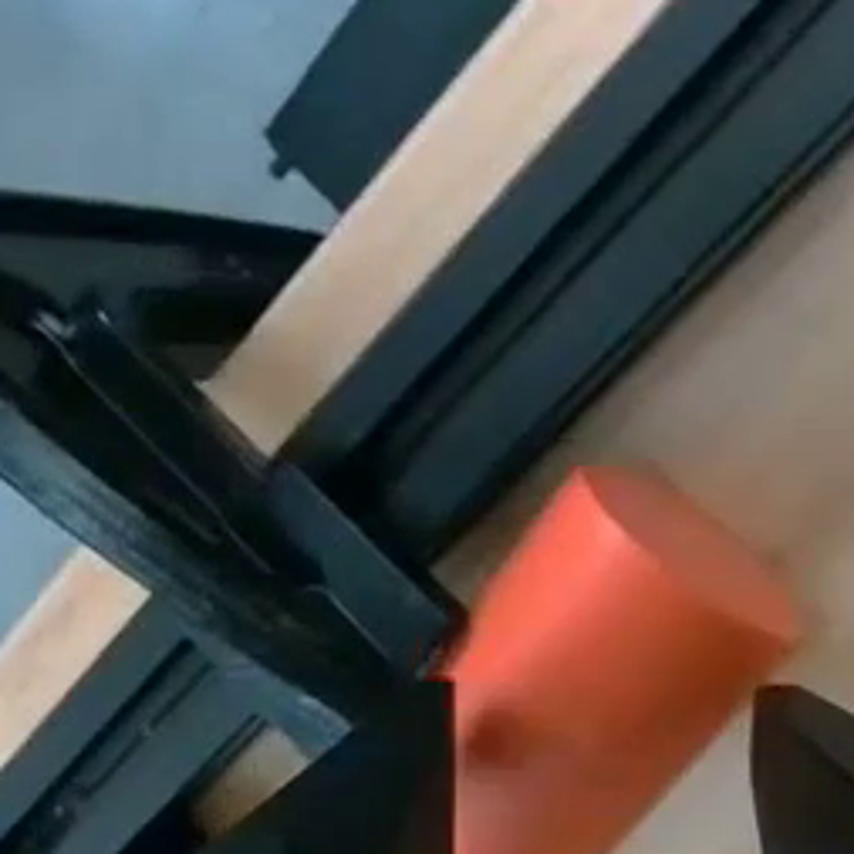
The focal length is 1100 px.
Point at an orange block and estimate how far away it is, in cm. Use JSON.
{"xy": [589, 686], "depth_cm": 11.0}
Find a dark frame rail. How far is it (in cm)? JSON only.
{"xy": [740, 96], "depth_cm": 11.1}
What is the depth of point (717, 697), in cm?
11.2
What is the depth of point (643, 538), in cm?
10.8
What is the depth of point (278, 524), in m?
0.126
